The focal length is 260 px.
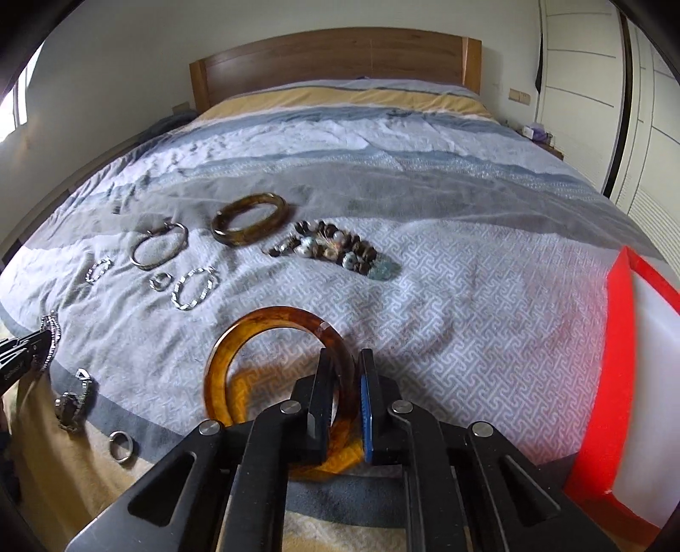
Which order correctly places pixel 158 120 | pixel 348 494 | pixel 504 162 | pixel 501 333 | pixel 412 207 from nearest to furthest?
pixel 348 494
pixel 501 333
pixel 412 207
pixel 504 162
pixel 158 120

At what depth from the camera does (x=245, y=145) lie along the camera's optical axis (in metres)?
0.483

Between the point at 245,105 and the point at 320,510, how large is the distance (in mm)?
1392

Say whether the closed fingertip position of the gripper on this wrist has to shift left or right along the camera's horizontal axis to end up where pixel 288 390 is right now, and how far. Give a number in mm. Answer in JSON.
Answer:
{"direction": "left", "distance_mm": 28}

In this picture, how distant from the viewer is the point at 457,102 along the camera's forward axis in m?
0.885

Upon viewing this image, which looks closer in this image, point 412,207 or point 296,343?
point 296,343

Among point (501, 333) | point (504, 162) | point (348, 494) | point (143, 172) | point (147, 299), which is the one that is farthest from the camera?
point (143, 172)

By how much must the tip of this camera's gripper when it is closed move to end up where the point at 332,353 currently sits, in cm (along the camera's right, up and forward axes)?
(-0.7, 0.9, -1.9)

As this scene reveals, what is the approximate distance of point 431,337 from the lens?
0.423 ft

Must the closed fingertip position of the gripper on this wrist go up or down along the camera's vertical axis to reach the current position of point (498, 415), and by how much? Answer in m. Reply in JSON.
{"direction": "down", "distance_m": 0.022}

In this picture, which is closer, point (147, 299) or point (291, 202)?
point (147, 299)

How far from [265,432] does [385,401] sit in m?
0.042

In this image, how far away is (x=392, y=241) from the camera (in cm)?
18.4

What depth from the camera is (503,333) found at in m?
0.126

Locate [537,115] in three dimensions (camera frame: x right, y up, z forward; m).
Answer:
(1.302, 1.186, 1.118)

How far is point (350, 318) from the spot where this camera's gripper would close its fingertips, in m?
0.024

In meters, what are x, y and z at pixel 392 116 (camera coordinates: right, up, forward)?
(0.136, 0.509, 0.644)

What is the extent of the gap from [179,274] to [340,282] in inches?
5.35

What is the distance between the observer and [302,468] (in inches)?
3.45

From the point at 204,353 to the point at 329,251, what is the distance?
0.348 feet

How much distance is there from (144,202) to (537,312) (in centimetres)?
50.2

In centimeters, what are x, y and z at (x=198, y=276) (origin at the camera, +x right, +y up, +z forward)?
(-11.4, 1.0, 17.9)

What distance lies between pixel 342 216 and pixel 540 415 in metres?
0.199

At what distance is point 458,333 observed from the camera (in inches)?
5.09

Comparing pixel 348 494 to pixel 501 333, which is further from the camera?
pixel 501 333

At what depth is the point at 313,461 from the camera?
65 mm

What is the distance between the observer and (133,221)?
25.1 centimetres
